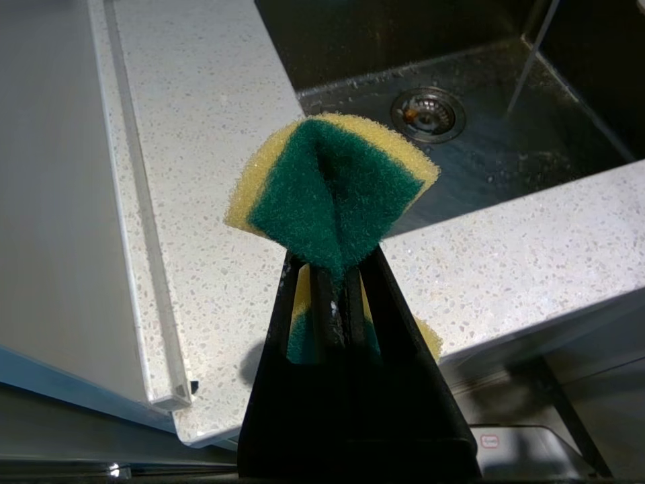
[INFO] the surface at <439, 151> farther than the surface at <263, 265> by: 34.8 cm
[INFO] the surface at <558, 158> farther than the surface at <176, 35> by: 25.6 cm
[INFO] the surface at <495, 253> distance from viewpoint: 33.6 cm
